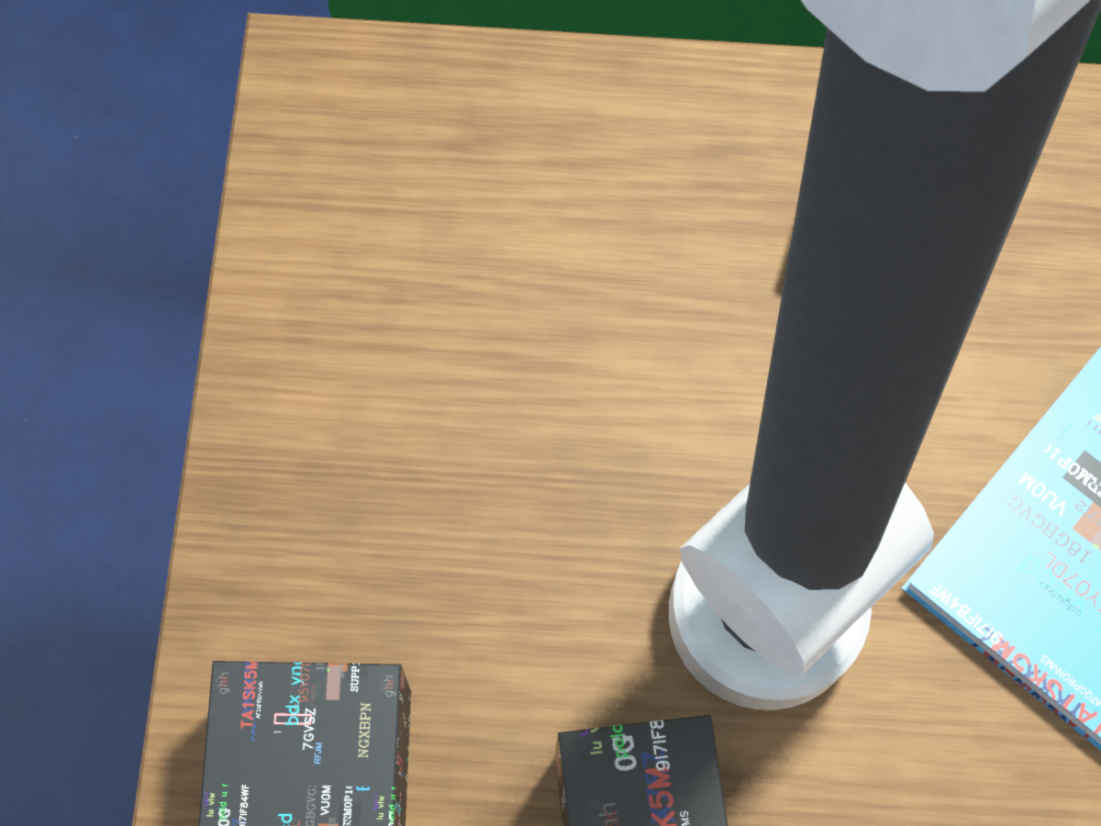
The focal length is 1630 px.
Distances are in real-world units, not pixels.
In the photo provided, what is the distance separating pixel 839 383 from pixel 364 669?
0.991 ft

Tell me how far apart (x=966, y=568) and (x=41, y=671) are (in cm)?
118.9

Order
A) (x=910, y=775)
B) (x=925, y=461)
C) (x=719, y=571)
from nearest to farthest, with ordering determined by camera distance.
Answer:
(x=719, y=571)
(x=910, y=775)
(x=925, y=461)

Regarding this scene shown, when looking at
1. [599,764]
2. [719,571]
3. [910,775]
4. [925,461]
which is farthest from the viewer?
[925,461]

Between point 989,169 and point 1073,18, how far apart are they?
4.6 centimetres

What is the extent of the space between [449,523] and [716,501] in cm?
12.6

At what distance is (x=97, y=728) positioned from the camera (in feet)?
5.436

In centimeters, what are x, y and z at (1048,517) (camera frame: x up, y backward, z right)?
(-4.8, -75.3, 23.0)

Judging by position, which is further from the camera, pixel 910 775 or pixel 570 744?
pixel 910 775

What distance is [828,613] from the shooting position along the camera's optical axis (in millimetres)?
605

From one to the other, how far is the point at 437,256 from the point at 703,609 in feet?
0.740

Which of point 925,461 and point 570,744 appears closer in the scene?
point 570,744

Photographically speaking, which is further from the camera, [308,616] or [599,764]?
[308,616]

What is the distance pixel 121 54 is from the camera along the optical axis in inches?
75.57

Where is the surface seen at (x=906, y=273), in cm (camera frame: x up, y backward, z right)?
(3.2, -37.7, 8.2)

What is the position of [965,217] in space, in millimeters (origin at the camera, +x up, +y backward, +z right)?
(43, -355, 91)

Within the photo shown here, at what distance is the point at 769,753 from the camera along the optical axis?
73.0cm

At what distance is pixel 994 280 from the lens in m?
0.809

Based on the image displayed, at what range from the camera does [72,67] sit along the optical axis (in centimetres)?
191.3

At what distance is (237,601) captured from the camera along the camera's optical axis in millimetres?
749

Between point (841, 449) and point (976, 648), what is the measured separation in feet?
1.003

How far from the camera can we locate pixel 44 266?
182.7 centimetres

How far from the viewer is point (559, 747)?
2.162ft
